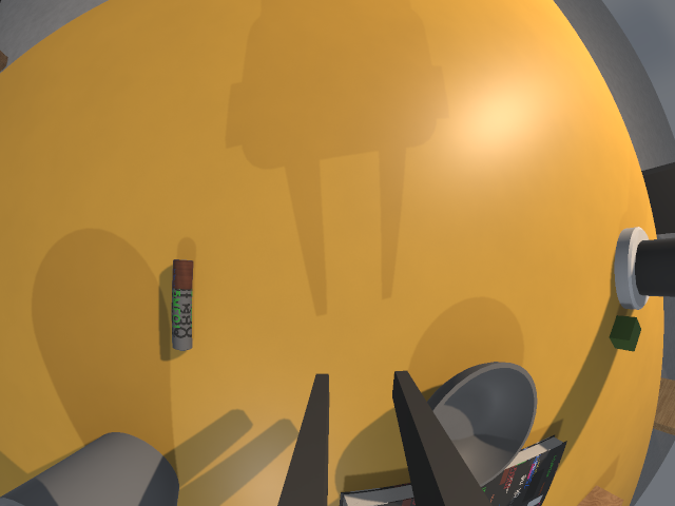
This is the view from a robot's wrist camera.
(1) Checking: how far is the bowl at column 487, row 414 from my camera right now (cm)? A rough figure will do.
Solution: 16 centimeters.
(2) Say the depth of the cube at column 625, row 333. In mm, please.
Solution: 186 millimeters.
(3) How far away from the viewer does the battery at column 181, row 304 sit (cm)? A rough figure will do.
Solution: 13 centimeters.
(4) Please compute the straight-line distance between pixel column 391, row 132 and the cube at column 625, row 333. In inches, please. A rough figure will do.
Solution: 12 inches.
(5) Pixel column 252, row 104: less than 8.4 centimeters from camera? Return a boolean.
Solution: False
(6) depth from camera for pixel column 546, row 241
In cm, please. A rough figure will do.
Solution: 19 centimeters.
